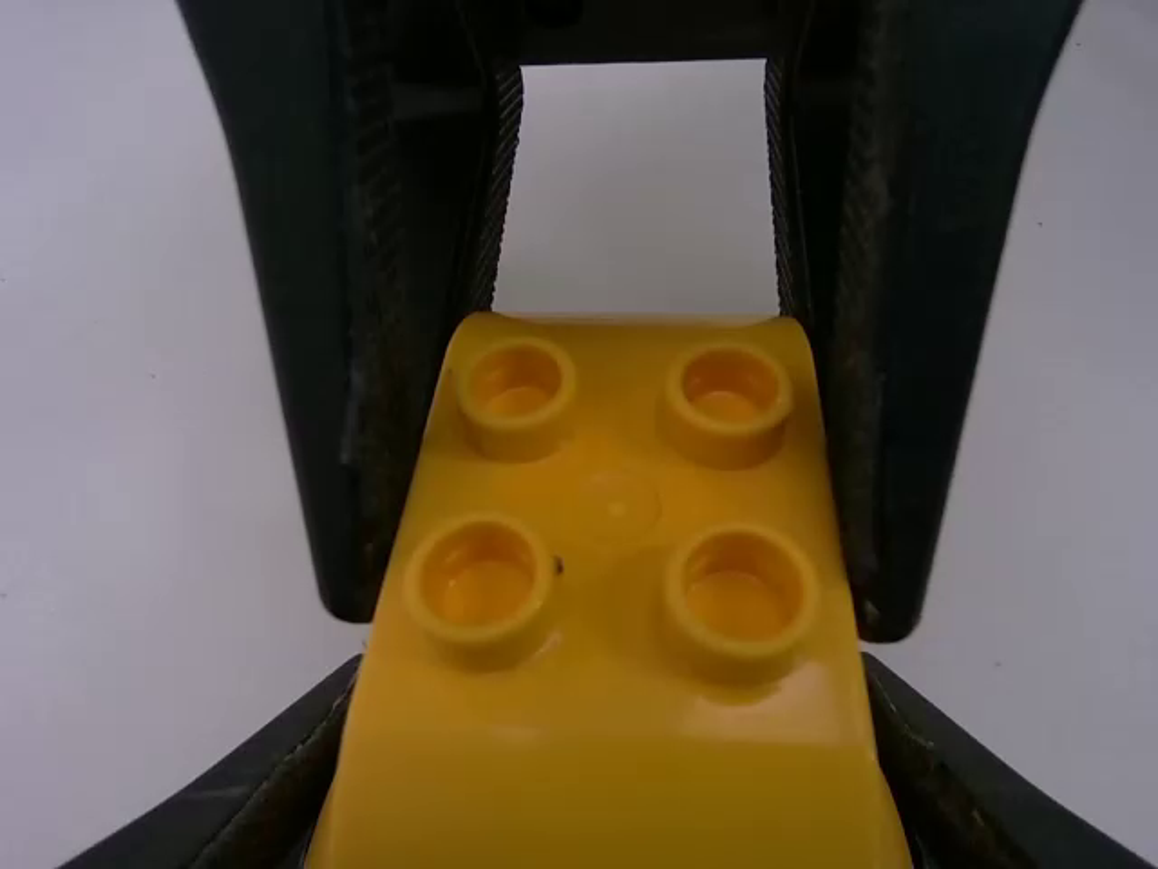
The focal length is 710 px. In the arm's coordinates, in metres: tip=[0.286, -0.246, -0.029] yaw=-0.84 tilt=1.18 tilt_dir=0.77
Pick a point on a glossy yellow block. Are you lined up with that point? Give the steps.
Glossy yellow block: pixel (607, 696)
Going straight down, the gripper lands at: (598, 697)
Gap right in the image ≈ 0.004 m
Gap up in the image ≈ -0.016 m
Image right, in the arm's axes = (cos(yaw), sin(yaw)) = (cos(-0.84), sin(-0.84)) = (0.667, -0.745)
Image up, in the arm's axes = (-sin(yaw), cos(yaw)) = (0.745, 0.667)
Move = gap right × image right + gap up × image up = 0.004 × (0.667, -0.745) + (-0.016) × (0.745, 0.667) = (-0.009, -0.014) m
Goal = tip + move = (0.286, -0.246) + (-0.009, -0.014) = (0.277, -0.260) m
Length of the move = √((-0.009)² + (-0.014)²) = 0.017 m
Lined up (within 0.02 m)? 0.017 < 0.02, so yes
